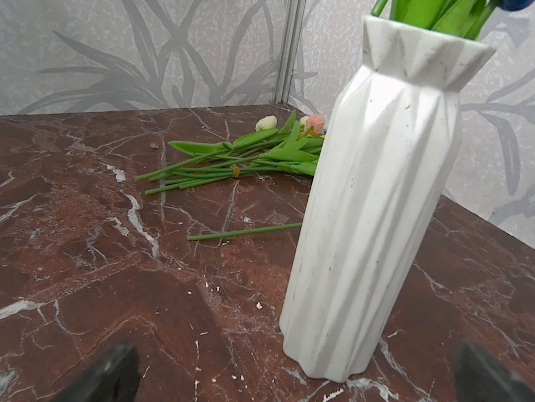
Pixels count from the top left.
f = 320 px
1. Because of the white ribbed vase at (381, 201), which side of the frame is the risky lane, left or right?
right
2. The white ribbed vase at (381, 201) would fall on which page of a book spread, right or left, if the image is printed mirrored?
left
